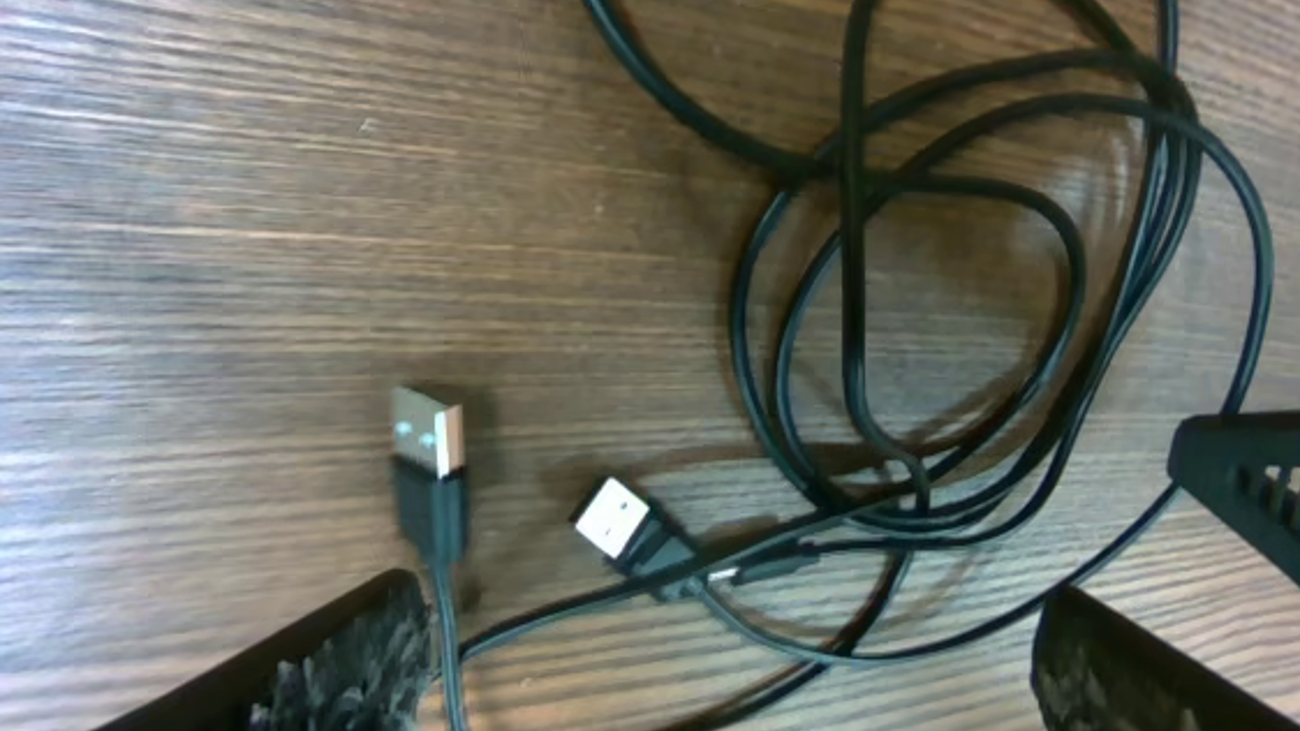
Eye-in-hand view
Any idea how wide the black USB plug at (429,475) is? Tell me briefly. The breadth of the black USB plug at (429,475) is about 0.5 inches.
